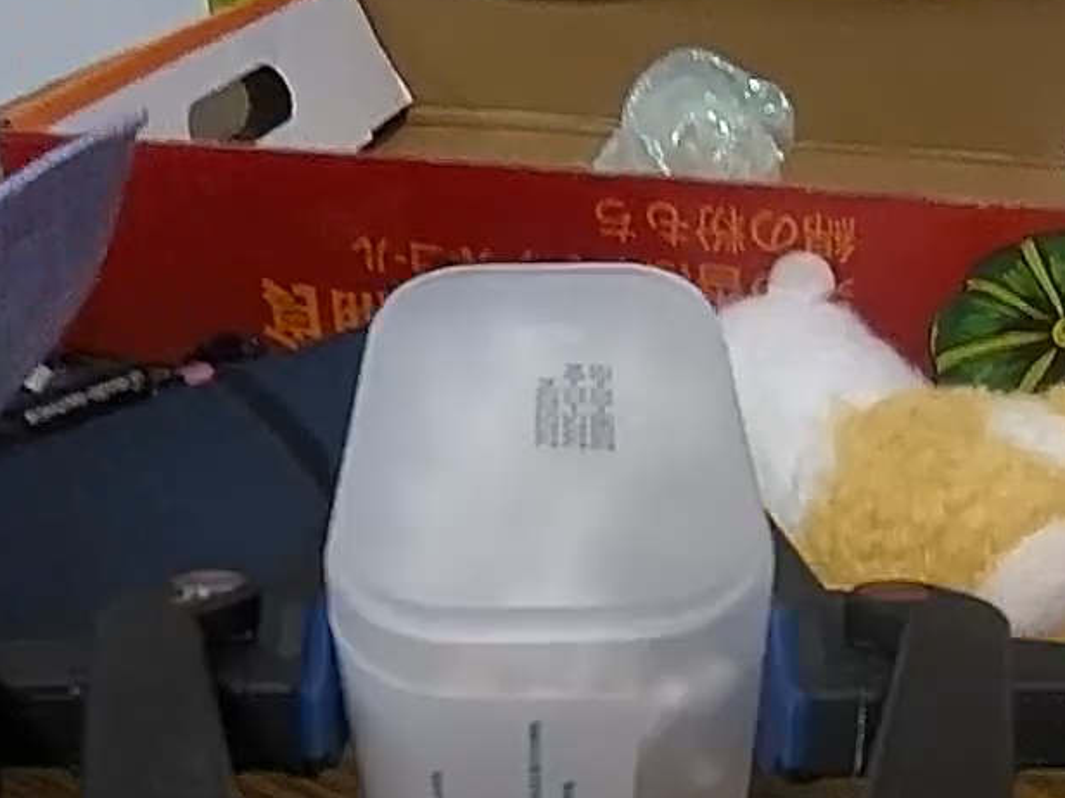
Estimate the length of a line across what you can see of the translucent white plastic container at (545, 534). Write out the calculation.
Real span: about 3.6 cm
Edges: (325, 574), (770, 574)
Span in pixels = 770 - 325 = 445 px
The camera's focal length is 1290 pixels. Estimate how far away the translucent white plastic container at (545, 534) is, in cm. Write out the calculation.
Distance = focal length * real span / span in pixels = 1290 * 3.6 / 445 = 10.4 cm
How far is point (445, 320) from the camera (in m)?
0.130
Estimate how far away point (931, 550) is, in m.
0.189
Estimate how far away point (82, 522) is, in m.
0.217
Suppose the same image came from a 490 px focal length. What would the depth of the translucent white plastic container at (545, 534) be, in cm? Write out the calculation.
Distance = focal length * real span / span in pixels = 490 * 3.6 / 445 = 4.0 cm
